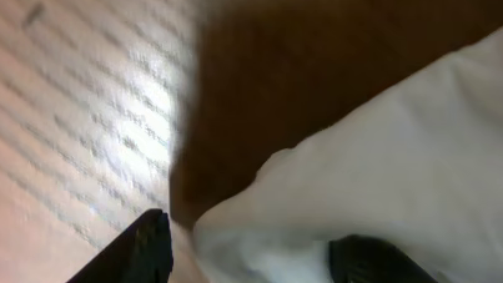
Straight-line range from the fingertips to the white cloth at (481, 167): 0.055 m.
